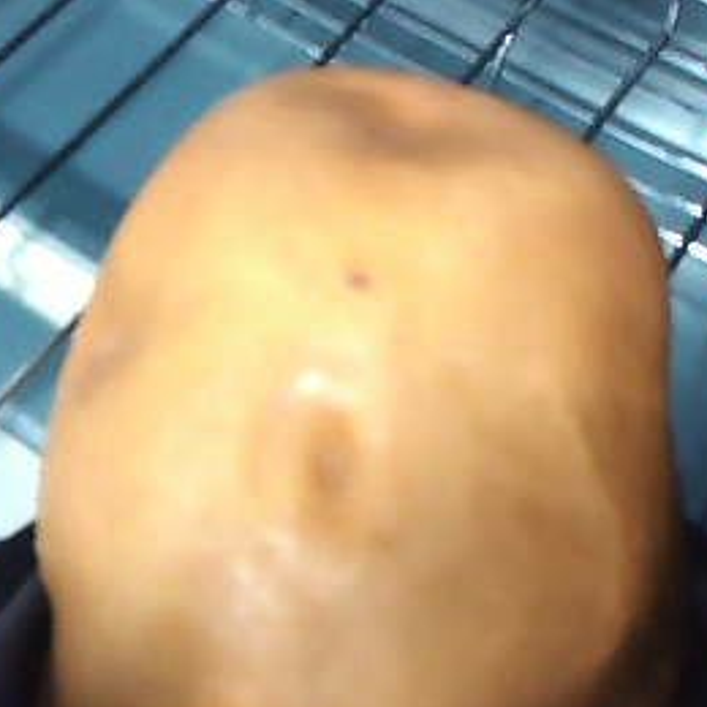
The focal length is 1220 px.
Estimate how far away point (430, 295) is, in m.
0.09
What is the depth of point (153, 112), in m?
0.27
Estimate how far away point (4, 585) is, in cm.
10.7
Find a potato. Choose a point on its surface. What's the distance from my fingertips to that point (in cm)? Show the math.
Where the fingertips would meet: pixel (375, 534), depth ≈ 13.4 cm
Potato: pixel (363, 531), depth ≈ 8.5 cm
Ahead = object depth − fingertip depth = 8.5 − 13.4 = -4.9 cm
Right of the fingertips ≈ -0.1 cm
Down from the fingertips ≈ -1.0 cm
Total distance = √(ahead² + right² + down²) = √((-4.9)² + (-0.1)² + (-1.0)²) = 5.0 cm
